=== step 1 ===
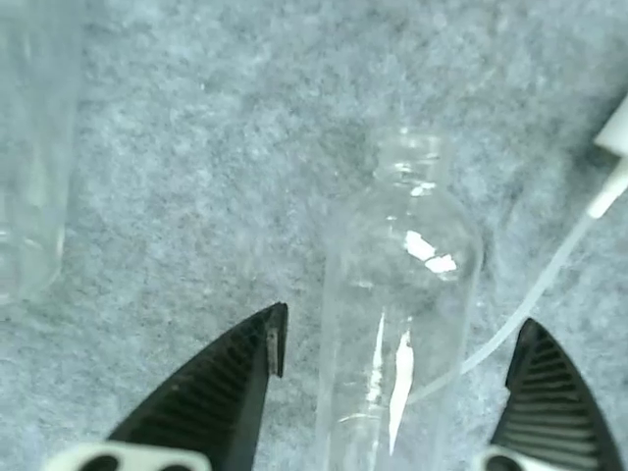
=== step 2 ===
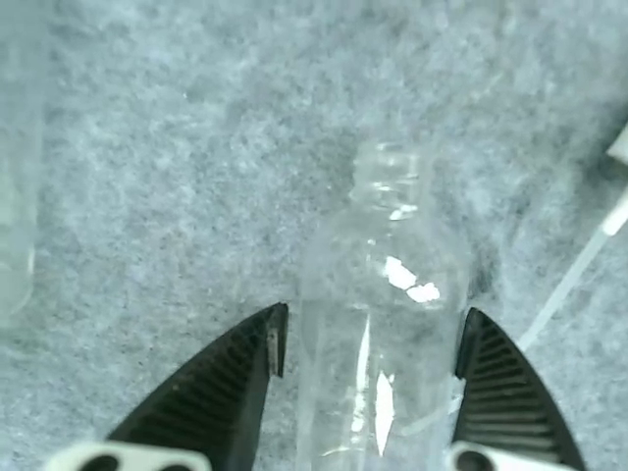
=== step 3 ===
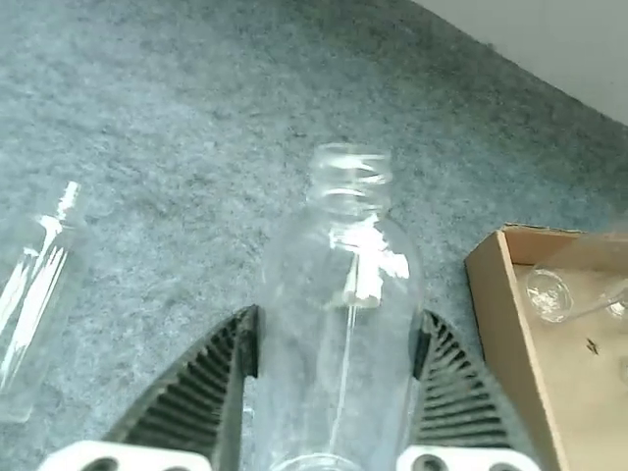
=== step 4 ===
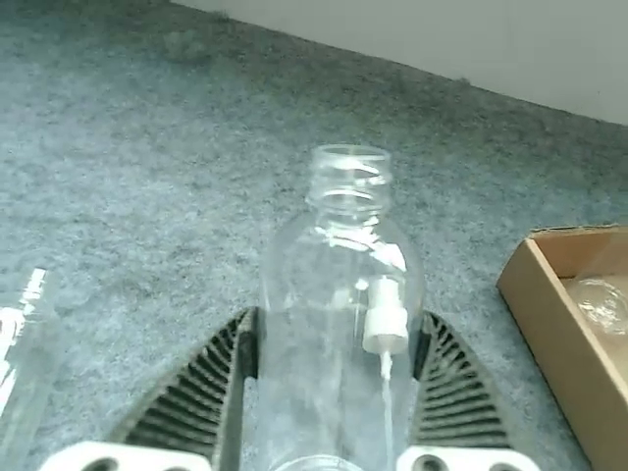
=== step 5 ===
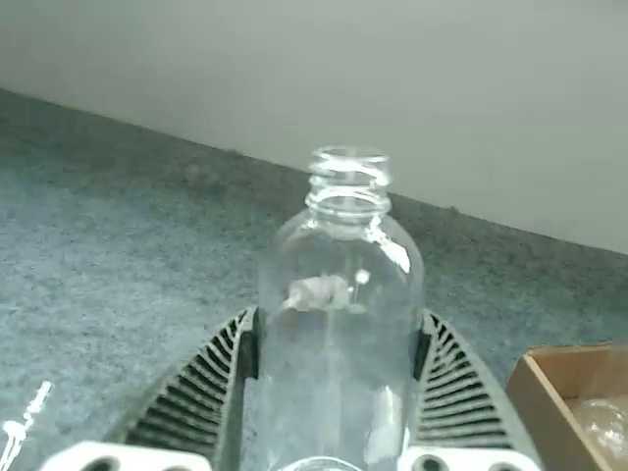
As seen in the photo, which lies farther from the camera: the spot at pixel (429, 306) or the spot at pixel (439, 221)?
spot at pixel (439, 221)
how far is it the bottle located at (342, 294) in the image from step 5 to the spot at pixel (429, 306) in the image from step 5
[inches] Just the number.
9.0
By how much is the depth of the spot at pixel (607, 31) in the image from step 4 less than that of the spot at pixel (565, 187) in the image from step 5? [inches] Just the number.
2.3
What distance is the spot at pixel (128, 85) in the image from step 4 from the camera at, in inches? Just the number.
13.6
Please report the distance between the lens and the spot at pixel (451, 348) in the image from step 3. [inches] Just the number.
4.2
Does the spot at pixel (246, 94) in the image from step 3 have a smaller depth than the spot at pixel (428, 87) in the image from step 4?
yes
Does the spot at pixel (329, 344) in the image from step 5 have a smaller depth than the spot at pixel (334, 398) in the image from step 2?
yes
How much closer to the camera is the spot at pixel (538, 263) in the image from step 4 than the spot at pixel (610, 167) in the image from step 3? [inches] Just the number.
6.4
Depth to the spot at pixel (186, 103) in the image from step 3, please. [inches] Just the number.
11.7
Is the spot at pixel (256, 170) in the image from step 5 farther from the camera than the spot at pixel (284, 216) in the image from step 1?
yes
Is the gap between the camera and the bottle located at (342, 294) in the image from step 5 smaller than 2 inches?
no
